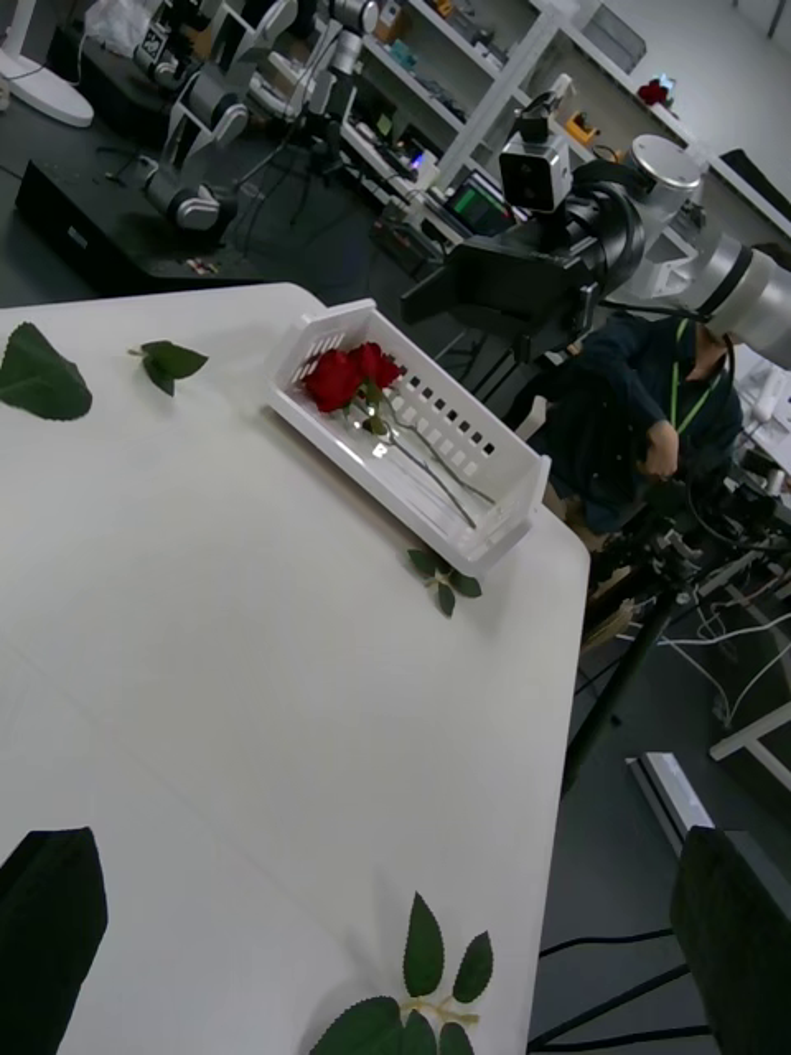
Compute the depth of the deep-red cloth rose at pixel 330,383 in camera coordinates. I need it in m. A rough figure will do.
roughly 0.84m
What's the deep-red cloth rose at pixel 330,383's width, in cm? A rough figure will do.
roughly 6cm
